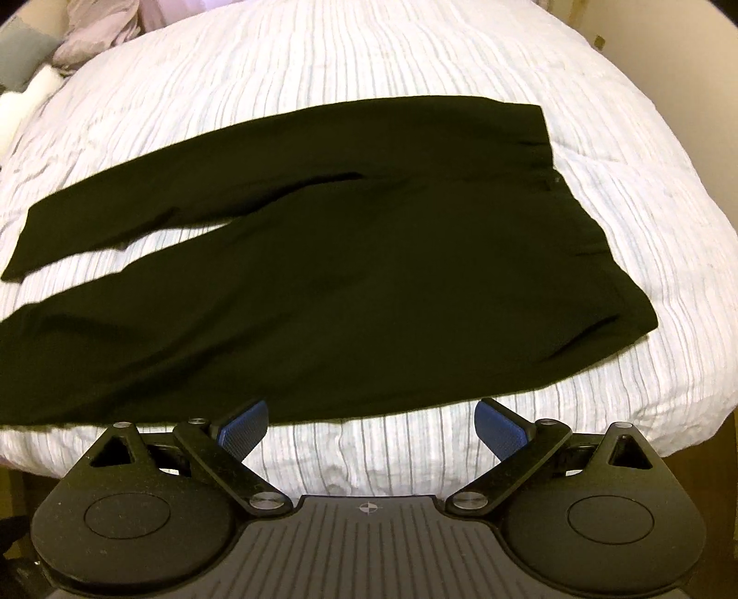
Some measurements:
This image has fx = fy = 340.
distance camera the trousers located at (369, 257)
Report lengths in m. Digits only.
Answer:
0.352
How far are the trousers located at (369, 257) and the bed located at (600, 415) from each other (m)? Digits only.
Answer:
0.288
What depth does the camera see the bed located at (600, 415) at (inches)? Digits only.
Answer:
11.0
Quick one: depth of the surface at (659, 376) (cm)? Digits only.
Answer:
28.9
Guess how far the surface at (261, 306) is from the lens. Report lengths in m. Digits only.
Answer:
0.335
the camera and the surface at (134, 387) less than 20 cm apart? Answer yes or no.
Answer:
No.
